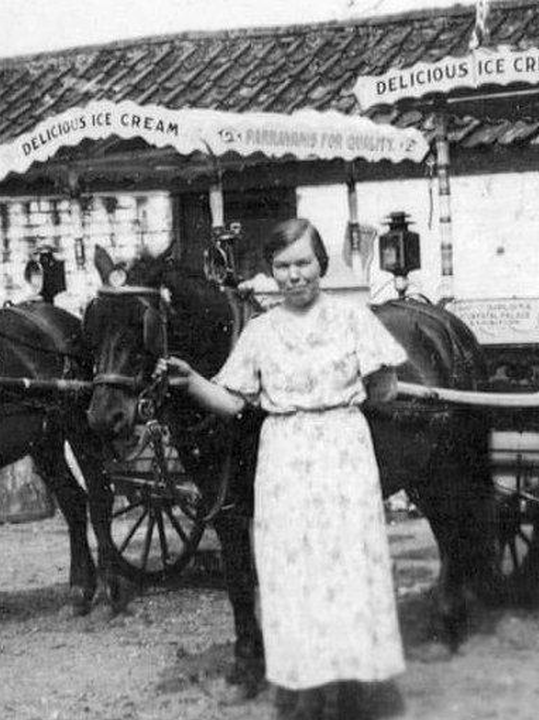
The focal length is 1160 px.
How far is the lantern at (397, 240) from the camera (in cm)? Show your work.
Endpoints: (398, 211), (400, 277)
True size ≈ 37.3 cm
Size in pixels = sqrt((400 - 398)^2 + (277 - 211)^2) = 66 px
Depth = focal length * true size / size in pixels = 1160 * 37.3 / 66 = 655.6 cm
